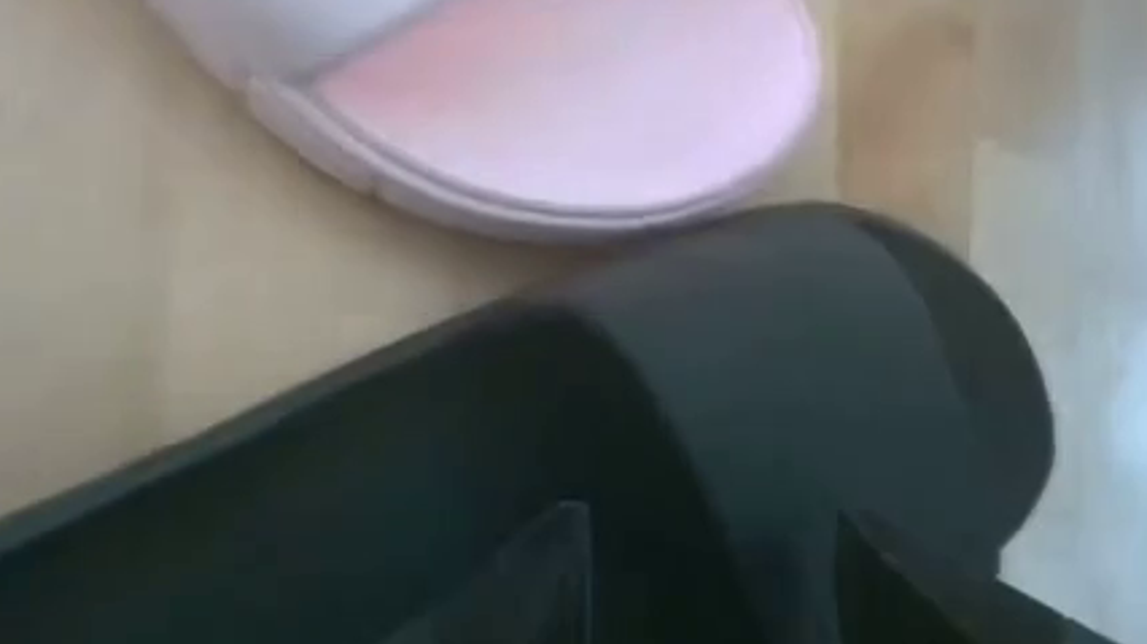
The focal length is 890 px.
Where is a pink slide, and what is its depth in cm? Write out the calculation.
Position in the image: (545, 79)
Opposite edges: (230, 84), (817, 84)
Apparent size = 817 − 230 = 587 px
Physical size ≈ 9.7 cm
Distance from the camera = focal length × physical size / apparent size = 890 × 9.7 / 587 = 14.7 cm
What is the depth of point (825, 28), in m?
0.20
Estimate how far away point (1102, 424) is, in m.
0.25
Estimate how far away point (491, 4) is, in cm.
13.5
